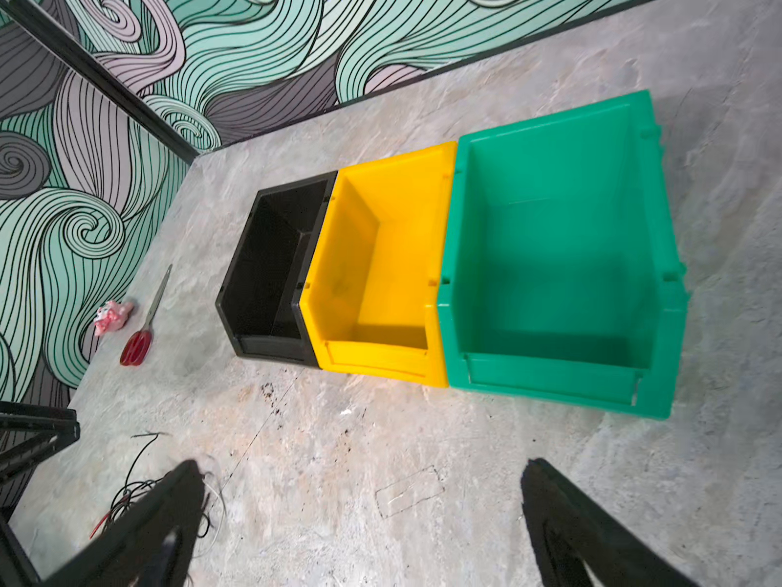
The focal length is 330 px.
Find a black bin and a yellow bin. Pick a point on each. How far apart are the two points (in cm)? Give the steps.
Black bin: pixel (260, 292), depth ≈ 38.9 cm
Yellow bin: pixel (374, 274), depth ≈ 35.2 cm
Difference across the image ≈ 13.4 cm
Depth difference = 38.9 - 35.2 = 3.7 cm
Distance = sqrt(difference across the image^2 + depth difference^2) = sqrt(13.4^2 + 3.7^2) = 13.9 cm
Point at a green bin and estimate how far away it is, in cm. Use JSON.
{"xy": [563, 300], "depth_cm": 25.2}
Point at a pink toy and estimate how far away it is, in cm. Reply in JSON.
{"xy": [113, 312], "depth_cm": 57.5}
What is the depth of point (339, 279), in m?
0.315
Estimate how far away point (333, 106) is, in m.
0.588
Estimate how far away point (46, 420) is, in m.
0.264
